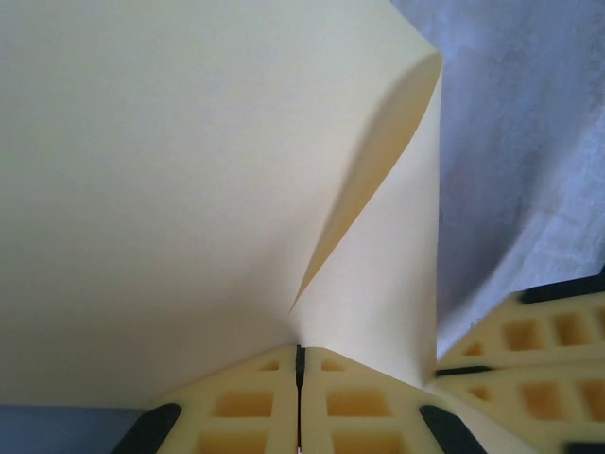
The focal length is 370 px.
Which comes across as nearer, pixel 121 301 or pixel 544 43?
pixel 121 301

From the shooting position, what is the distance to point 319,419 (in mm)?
60

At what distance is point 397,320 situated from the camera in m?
0.120

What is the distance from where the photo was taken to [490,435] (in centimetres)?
10.3

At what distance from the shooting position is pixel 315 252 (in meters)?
0.089

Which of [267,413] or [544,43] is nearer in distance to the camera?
[267,413]

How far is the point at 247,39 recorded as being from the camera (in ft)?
0.221

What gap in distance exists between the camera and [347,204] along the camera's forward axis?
0.304ft

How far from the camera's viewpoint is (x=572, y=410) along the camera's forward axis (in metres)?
0.092

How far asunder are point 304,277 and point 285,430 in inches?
1.50

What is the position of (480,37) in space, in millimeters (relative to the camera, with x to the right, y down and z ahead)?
(59, -61, 117)

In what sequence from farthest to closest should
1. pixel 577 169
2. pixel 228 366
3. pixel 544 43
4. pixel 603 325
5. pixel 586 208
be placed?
1. pixel 586 208
2. pixel 577 169
3. pixel 544 43
4. pixel 603 325
5. pixel 228 366

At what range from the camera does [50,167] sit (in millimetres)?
53

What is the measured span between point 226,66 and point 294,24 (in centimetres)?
1.8

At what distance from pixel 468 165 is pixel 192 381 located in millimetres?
112

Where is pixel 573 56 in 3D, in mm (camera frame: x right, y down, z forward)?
(129, -81, 171)

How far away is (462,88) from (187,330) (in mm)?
108

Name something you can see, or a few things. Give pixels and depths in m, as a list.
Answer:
- paper (190, 170): 0.066 m
